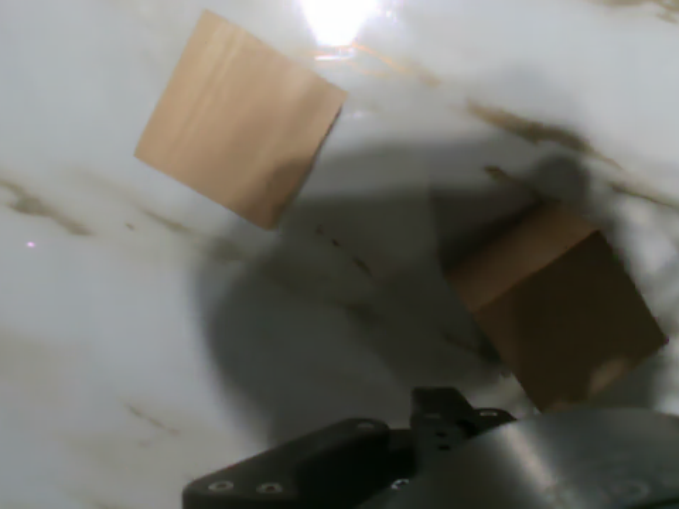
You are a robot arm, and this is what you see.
Less than 8 inches between the lens and the spot at x=214, y=267? -> no
Taking depth into account, what's the distance between the spot at x=436, y=277 and the spot at x=201, y=348? -> 4.8 inches
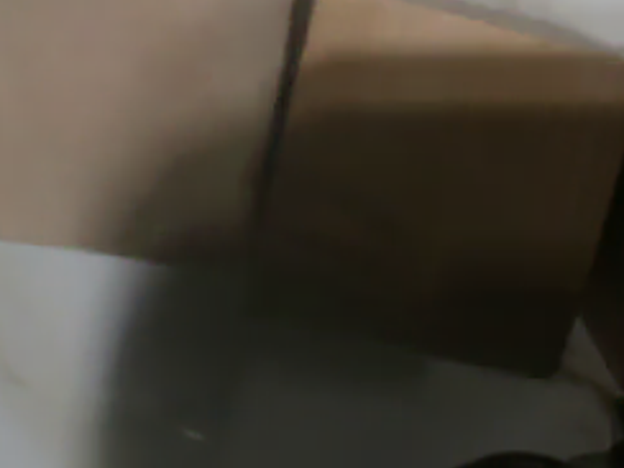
Less than 5 inches between the lens and the spot at x=338, y=19? -> no
Taking depth into account, what's the distance between the spot at x=11, y=216 and the spot at x=159, y=228? -> 0.9 inches
